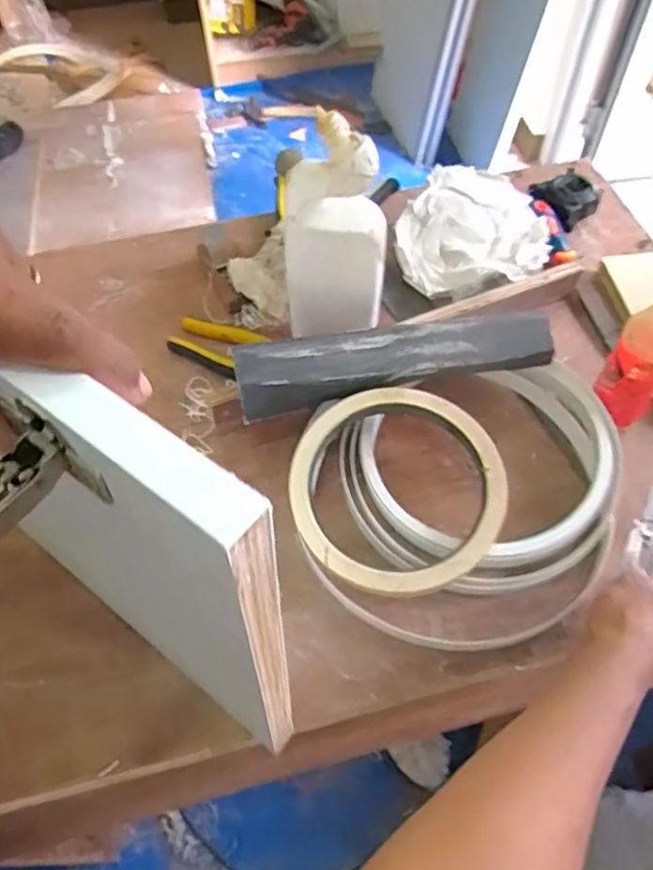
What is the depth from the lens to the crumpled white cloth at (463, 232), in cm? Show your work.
Edge pixels: (394, 232), (549, 232)
Physical size parallel to the image plane ≈ 18.0 cm
Apparent size = 549 - 394 = 155 px
Focal length ≈ 650 px
Distance from the camera = focal length × physical size / apparent size = 650 × 18.0 / 155 = 75.5 cm
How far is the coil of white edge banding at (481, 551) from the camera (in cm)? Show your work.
Edge pixels: (288, 499), (616, 499)
Physical size parallel to the image plane ≈ 29.1 cm
Apparent size = 616 - 288 = 328 px
Distance from the camera = focal length × physical size / apparent size = 650 × 29.1 / 328 = 57.7 cm
